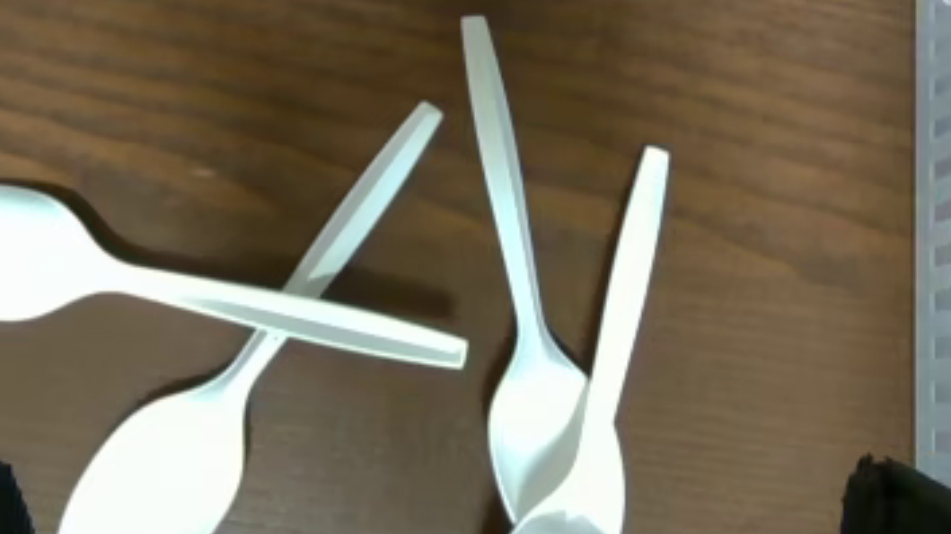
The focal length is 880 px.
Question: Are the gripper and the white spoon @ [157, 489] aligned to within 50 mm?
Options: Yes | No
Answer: No

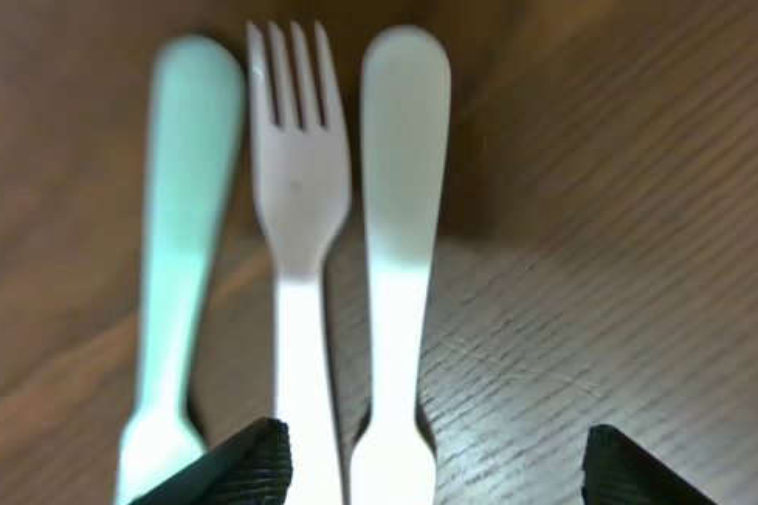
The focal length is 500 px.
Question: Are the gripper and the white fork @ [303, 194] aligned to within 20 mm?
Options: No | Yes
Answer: No

